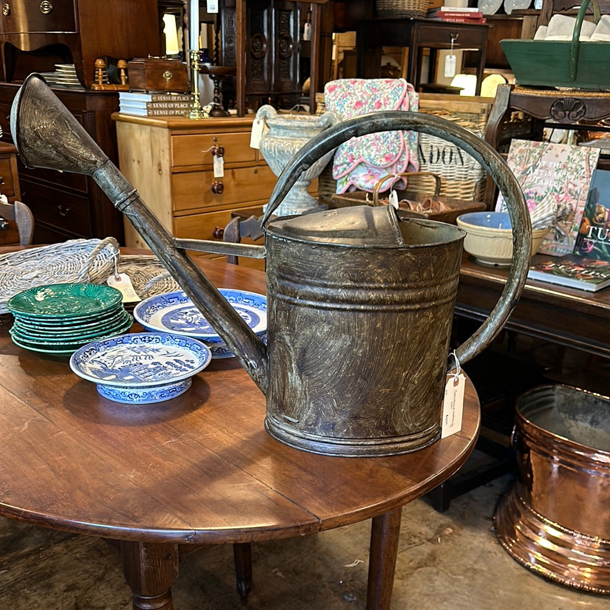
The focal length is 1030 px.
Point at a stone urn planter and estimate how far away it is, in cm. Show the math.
Location: (287, 146)
Endpoints: (289, 114), (300, 213)
Apparent span = sqrt((300 - 289)^2 + (213 - 114)^2) = 100 px
Physical span: about 25.8 cm
Distance from the camera = focal length * physical span / apparent span = 1030 * 25.8 / 100 = 265.7 cm
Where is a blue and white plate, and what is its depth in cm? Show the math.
Location: (140, 365)
Endpoints: (72, 369), (210, 360)
Apparent span = sqrt((210 - 72)^2 + (369 - 360)^2) = 138 px
Physical span: about 21.7 cm
Distance from the camera = focal length * physical span / apparent span = 1030 * 21.7 / 138 = 162.0 cm
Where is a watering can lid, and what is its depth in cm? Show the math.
Location: (343, 226)
Endpoints: (266, 227), (398, 226)
Apparent span = sqrt((398 - 266)^2 + (227 - 226)^2) = 132 px
Physical span: about 17.7 cm
Distance from the camera = focal length * physical span / apparent span = 1030 * 17.7 / 132 = 138.1 cm
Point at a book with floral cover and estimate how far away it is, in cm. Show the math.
Location: (553, 188)
Endpoints: (546, 143), (564, 254)
Apparent span = sqrt((564 - 546)^2 + (254 - 143)^2) = 112 px
Physical span: about 26.8 cm
Distance from the camera = focal length * physical span / apparent span = 1030 * 26.8 / 112 = 246.5 cm
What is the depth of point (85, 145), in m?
1.407
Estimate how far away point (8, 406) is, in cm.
153.4
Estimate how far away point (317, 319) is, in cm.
135.4
